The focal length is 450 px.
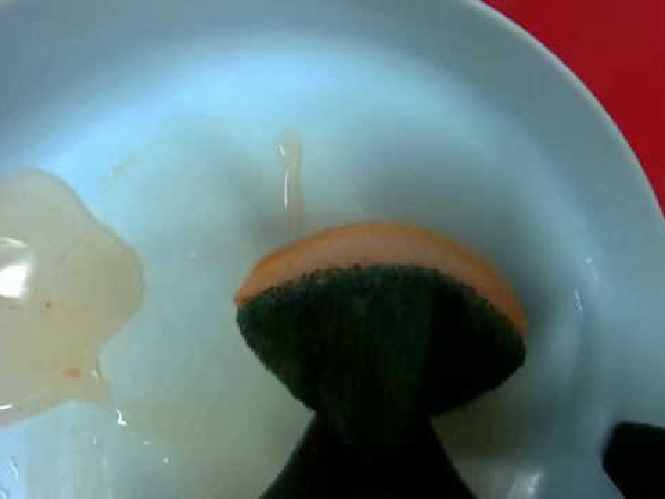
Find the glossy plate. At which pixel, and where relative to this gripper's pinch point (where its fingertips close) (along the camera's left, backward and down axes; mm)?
(484, 165), offset (-28, -10, -54)

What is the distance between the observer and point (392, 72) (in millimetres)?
99

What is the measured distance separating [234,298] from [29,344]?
0.038m

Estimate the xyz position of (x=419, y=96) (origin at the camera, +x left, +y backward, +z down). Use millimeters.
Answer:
(-20, -101, -35)

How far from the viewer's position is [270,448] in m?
0.102

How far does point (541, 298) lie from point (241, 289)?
73 mm

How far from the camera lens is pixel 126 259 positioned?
0.302 feet

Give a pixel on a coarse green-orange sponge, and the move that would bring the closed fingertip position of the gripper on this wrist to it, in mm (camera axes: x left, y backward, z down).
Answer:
(380,326), offset (0, 23, -22)

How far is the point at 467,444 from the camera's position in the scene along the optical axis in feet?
0.358

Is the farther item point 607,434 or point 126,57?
point 607,434

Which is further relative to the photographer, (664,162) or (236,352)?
(664,162)

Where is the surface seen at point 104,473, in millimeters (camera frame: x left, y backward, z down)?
(46, -94, 45)

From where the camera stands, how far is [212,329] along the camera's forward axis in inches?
3.83

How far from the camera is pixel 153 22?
87 millimetres

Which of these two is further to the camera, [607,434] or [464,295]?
[607,434]

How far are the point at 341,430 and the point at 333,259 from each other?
0.093 ft

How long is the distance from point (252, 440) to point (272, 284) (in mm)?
42

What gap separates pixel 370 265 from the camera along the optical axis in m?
0.076

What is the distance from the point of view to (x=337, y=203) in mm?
100
